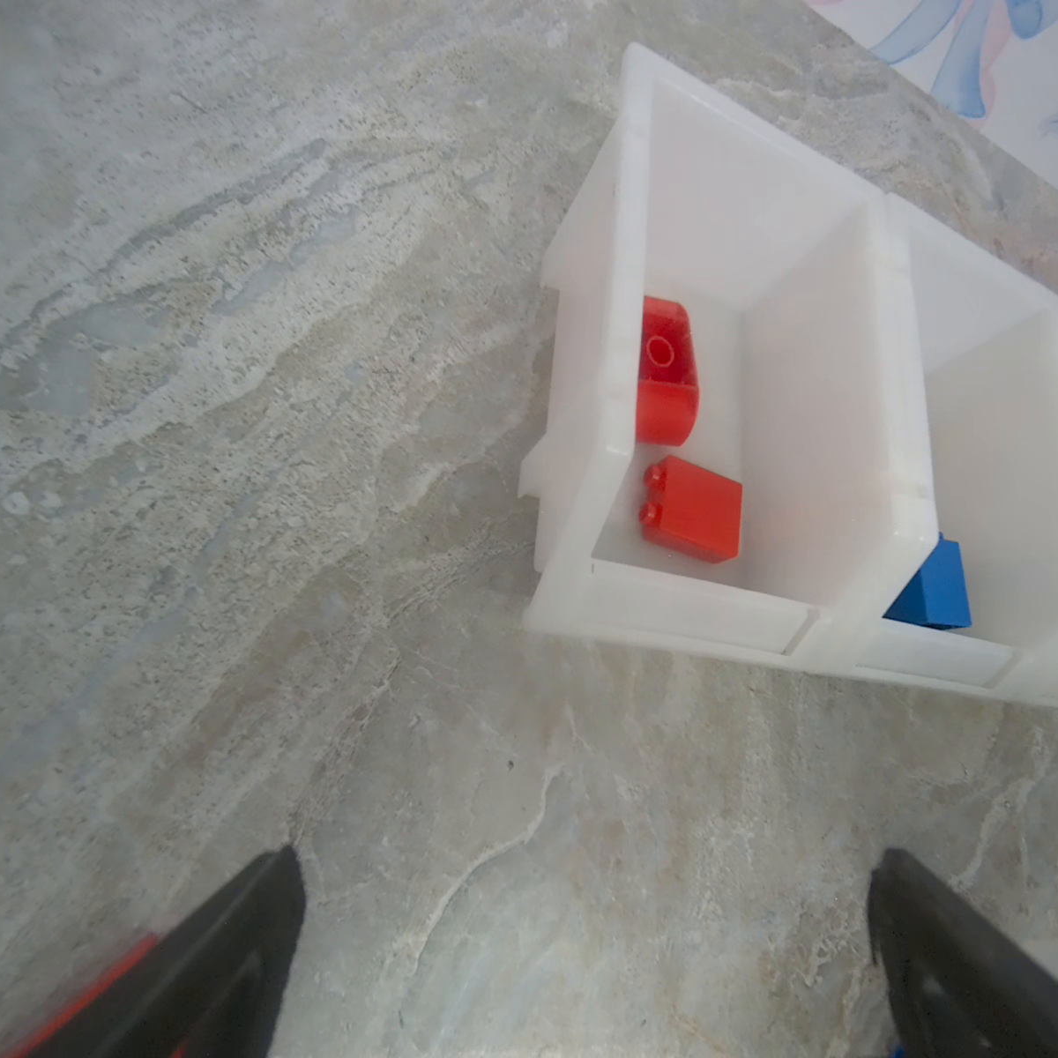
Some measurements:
Held up as a printed transparency and seen from its reverse side, which side of the blue lego at (929, 604) would the red lego at (695, 501) be on, left or right?
Right
Suppose the camera were aimed squarely at the blue lego at (929, 604). Which way, right or left, should it pan to center the red lego at (695, 501)?
Left
